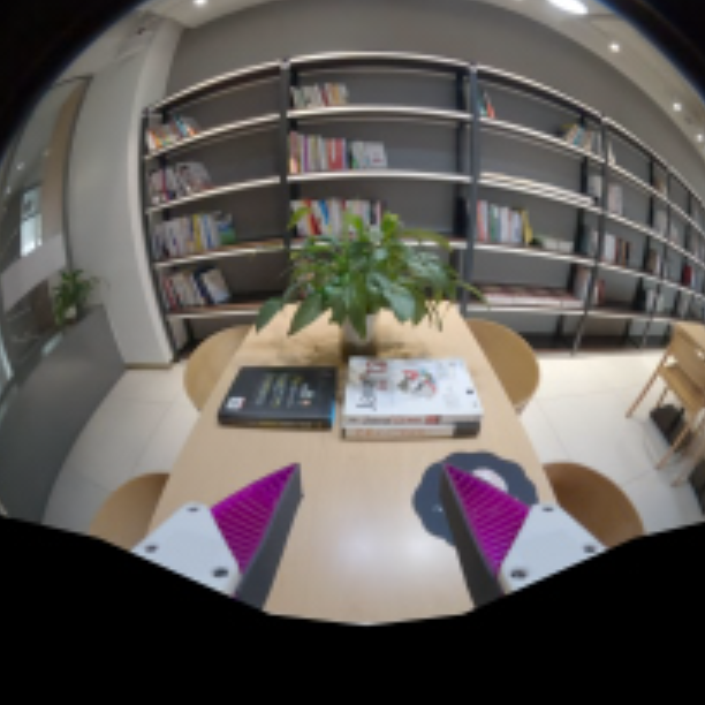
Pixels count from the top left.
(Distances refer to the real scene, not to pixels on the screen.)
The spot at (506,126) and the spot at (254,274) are 2.08 meters apart.
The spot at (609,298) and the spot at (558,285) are 0.70 meters apart.
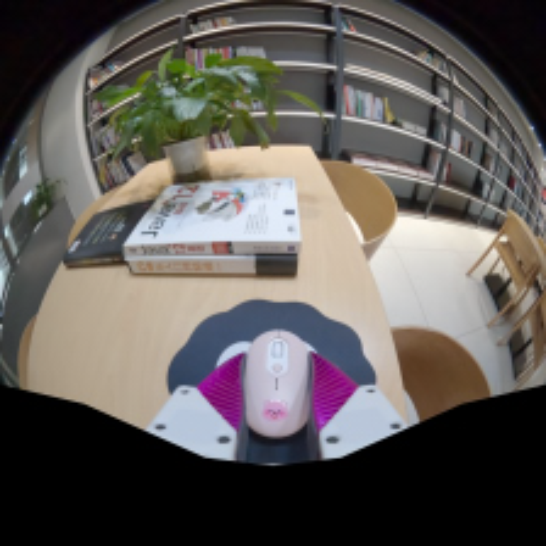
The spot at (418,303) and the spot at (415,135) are 1.37 meters apart.
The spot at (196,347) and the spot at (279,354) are 0.13 meters apart.
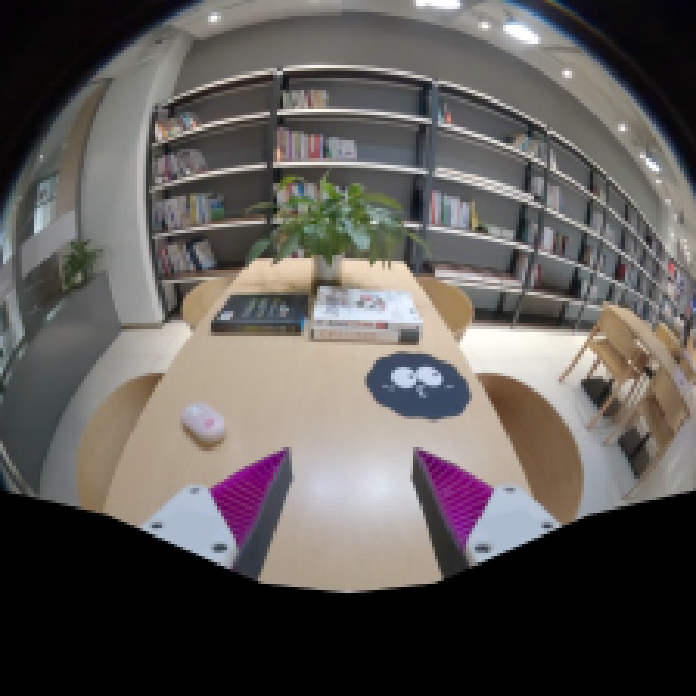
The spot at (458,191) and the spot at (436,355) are 1.98 meters apart.
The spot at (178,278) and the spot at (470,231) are 2.48 meters apart.
